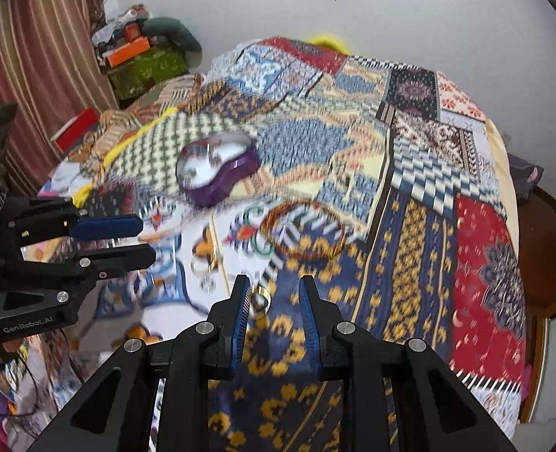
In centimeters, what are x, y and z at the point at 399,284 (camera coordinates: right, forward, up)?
(9.2, 15.9, -4.5)

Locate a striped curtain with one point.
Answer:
(40, 48)

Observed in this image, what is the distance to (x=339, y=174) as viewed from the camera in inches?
8.62

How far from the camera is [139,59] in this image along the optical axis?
3.327ft

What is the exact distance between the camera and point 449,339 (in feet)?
0.42

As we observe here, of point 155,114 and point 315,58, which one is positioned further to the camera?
point 155,114

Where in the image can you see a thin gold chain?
(215,240)

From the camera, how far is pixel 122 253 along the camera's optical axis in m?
0.12

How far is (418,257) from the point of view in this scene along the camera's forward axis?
0.18 meters

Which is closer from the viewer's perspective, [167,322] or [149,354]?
[149,354]

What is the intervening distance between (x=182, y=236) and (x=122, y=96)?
1.83m

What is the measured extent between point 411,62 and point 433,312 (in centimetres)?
134.9

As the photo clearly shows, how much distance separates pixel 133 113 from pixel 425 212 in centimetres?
107.0

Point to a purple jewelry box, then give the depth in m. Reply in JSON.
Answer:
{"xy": [216, 170], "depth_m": 0.236}

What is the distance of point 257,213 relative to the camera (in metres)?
0.20

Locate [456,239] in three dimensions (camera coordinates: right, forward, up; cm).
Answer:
(17.9, 18.9, -1.3)

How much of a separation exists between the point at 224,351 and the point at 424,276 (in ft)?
0.57

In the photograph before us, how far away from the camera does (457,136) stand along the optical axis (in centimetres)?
38.4

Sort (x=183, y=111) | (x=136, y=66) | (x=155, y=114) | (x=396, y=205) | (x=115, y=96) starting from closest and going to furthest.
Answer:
(x=396, y=205), (x=183, y=111), (x=155, y=114), (x=136, y=66), (x=115, y=96)

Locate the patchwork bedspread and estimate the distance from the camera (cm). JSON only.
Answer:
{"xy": [412, 220], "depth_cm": 20.3}

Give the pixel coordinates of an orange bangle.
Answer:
[302, 236]

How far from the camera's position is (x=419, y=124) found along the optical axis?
16.14 inches
